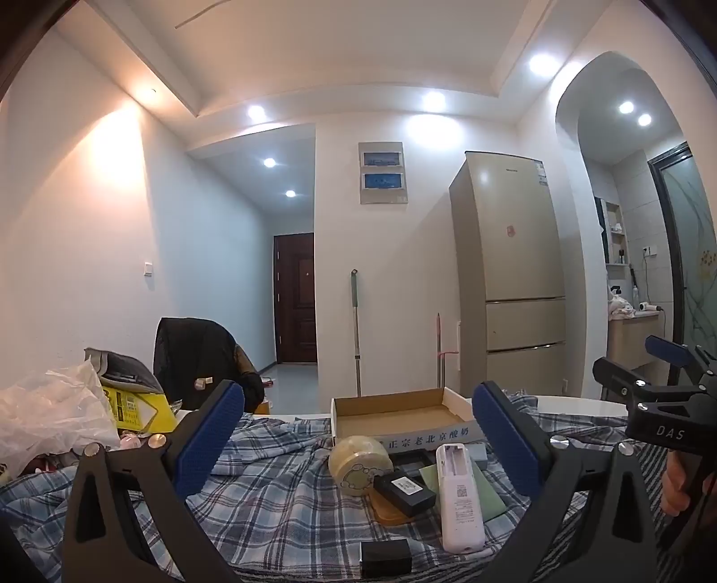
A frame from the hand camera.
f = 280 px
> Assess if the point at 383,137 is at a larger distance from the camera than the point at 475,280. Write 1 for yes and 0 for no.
1
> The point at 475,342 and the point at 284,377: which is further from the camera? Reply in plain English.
Of the point at 475,342 and the point at 284,377, the one farther from the camera is the point at 284,377.
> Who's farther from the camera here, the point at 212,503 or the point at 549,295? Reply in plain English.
Of the pair the point at 212,503 and the point at 549,295, the one farther out is the point at 549,295.
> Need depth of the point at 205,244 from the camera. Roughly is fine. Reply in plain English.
From the viewpoint of this photo, the point at 205,244 is 2.5 meters away.
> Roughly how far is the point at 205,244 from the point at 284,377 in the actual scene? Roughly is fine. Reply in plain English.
Taking depth into account, the point at 205,244 and the point at 284,377 are 2.1 meters apart.
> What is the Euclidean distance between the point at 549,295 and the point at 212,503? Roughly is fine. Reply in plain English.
Between the point at 549,295 and the point at 212,503, the distance is 1.6 meters.
